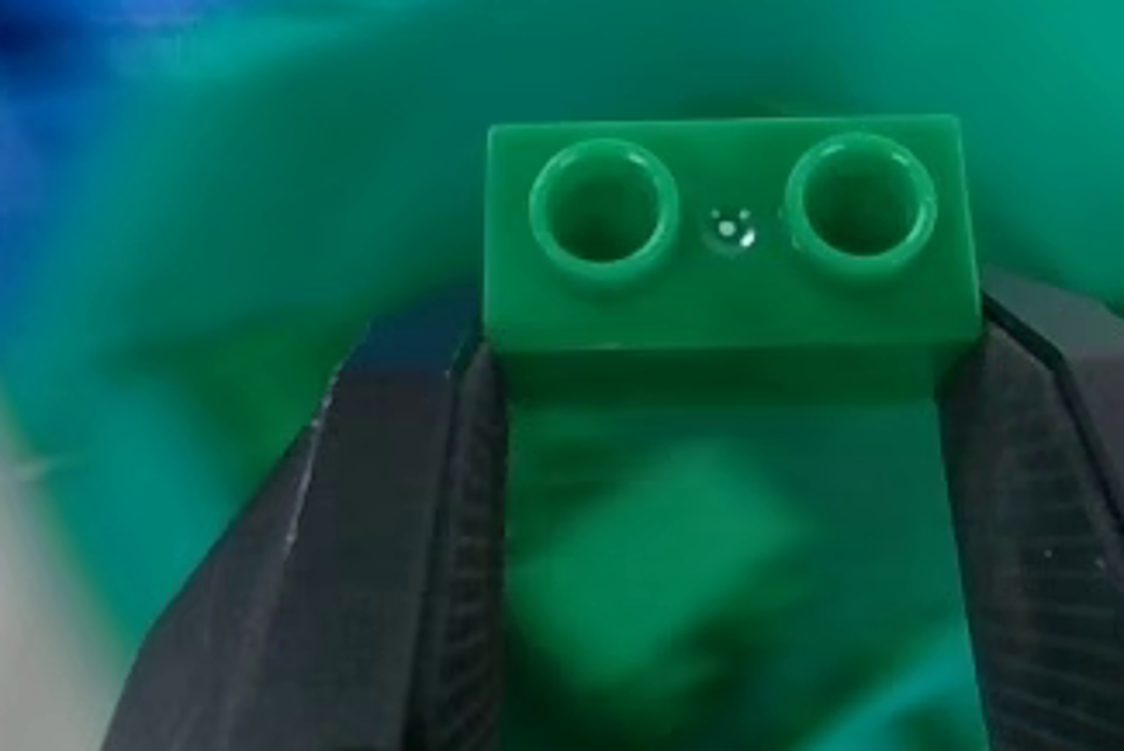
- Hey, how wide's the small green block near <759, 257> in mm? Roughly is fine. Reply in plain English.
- 18 millimetres wide.
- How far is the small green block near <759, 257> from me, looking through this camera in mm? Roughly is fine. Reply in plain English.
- Its depth is about 88 millimetres.
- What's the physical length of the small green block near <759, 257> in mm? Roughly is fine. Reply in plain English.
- Best guess, 31 millimetres.
